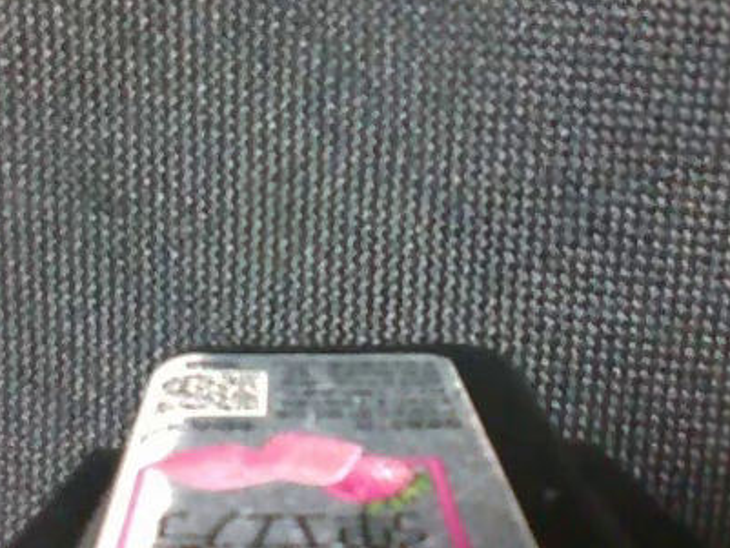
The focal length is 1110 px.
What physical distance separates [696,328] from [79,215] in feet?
0.266

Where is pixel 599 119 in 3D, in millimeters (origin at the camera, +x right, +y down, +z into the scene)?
(29, -19, 140)

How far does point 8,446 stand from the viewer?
0.151 metres

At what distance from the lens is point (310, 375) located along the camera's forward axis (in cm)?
10.8

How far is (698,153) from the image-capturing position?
0.141 metres

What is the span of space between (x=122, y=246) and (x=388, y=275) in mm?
35

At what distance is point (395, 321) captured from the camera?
0.146m

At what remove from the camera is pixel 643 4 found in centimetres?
13.7

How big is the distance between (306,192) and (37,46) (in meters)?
0.039

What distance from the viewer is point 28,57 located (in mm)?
139

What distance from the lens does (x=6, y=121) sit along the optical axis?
0.463 ft

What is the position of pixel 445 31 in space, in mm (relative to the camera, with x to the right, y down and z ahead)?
(10, -30, 138)

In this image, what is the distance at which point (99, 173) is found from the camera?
143 mm

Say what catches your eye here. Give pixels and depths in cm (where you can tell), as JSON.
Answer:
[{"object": "box", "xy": [317, 534]}, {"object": "small square code", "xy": [212, 392], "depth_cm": 10.4}]
